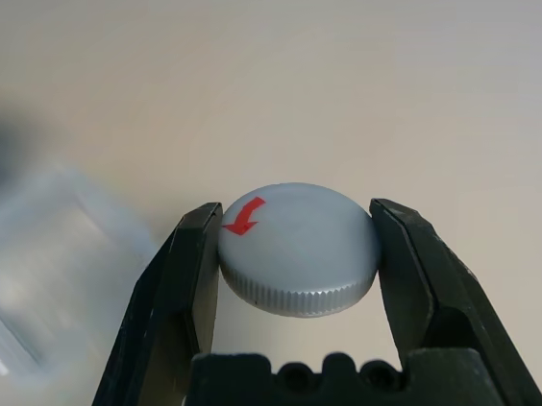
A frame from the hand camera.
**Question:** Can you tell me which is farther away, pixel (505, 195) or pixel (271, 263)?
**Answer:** pixel (505, 195)

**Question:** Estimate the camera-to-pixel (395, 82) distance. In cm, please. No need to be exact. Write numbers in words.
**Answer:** forty-four centimetres

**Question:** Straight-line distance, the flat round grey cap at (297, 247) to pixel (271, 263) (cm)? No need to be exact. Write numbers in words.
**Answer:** one centimetre

